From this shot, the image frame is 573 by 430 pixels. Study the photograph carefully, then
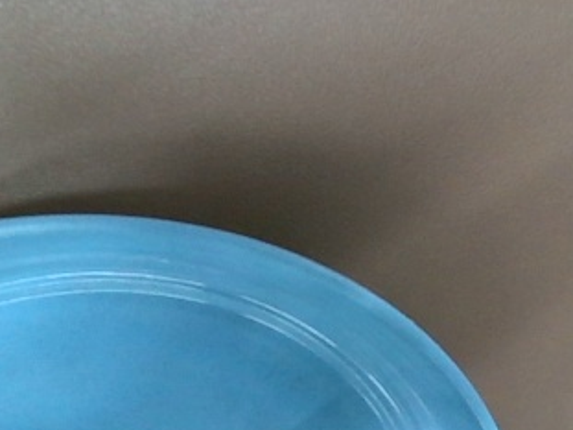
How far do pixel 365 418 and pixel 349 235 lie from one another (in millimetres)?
43

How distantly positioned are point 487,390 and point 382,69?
0.286 ft

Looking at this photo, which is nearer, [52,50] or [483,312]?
[52,50]

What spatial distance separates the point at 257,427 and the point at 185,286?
39 millimetres

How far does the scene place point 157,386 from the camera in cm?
15.4

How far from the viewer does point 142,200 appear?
0.509 feet

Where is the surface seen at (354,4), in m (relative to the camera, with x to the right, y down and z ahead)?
(0.015, -0.044, 0.154)

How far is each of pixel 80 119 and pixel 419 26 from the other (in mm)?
74

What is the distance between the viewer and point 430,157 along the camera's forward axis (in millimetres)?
164

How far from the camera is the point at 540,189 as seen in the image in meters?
0.171

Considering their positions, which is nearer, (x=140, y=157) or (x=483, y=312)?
(x=140, y=157)

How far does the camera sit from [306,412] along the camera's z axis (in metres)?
0.161

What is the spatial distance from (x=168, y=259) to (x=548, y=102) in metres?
0.095

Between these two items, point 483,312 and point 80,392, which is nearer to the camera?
point 80,392

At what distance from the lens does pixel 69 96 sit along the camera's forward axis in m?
0.149

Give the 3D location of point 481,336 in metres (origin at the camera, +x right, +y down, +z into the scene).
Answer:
(0.050, 0.031, 0.178)

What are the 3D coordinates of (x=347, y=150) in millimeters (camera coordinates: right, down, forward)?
(14, -14, 161)

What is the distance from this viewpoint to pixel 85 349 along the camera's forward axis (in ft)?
0.490

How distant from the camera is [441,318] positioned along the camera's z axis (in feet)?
0.572

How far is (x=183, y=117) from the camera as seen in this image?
0.503 ft

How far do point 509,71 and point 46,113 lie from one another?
0.329 ft
